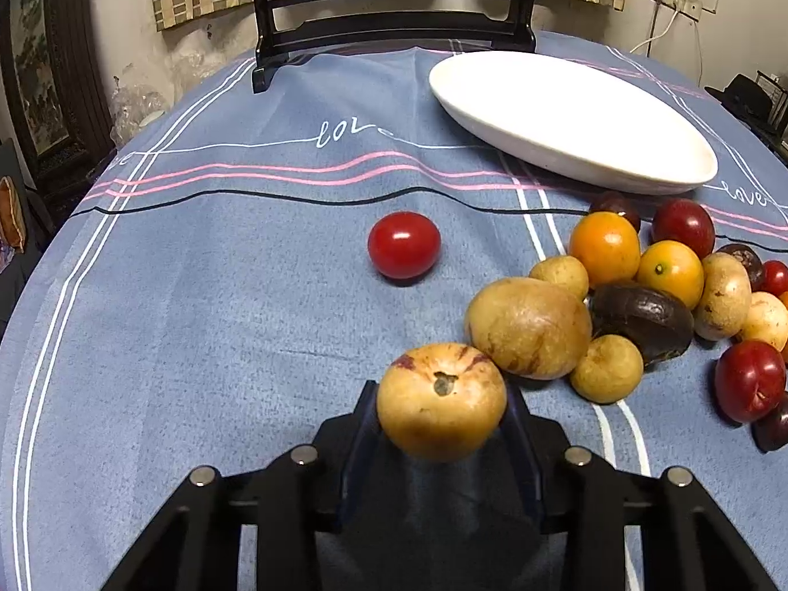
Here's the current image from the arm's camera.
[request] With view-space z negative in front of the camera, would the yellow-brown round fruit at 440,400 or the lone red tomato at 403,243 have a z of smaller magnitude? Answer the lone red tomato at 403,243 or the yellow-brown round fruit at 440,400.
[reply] The yellow-brown round fruit
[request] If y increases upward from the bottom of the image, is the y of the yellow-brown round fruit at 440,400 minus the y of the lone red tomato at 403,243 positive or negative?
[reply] Negative
